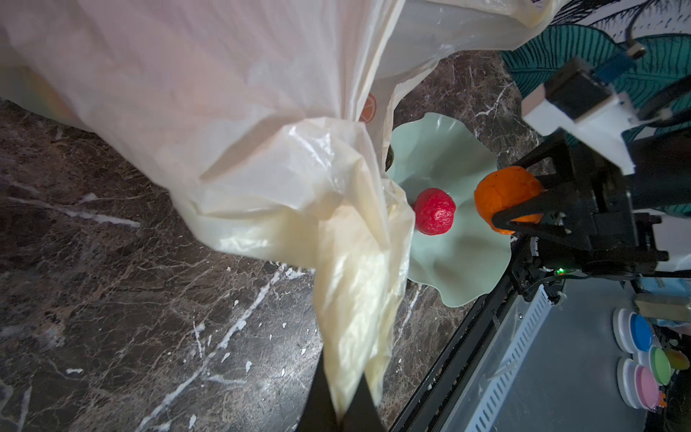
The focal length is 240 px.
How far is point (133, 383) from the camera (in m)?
0.19
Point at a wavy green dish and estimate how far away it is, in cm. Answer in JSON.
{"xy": [459, 261], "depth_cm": 33.8}
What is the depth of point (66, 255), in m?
0.19
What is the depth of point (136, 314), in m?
0.20
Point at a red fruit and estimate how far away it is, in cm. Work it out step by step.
Location: (435, 206)
Opposite edges: (428, 234), (439, 189)
Apparent span = √((439 − 428)² + (234 − 189)²) = 46 px
Real span ≈ 5.5 cm
Depth = focal length × real span / apparent span = 240 × 5.5 / 46 = 28.7 cm
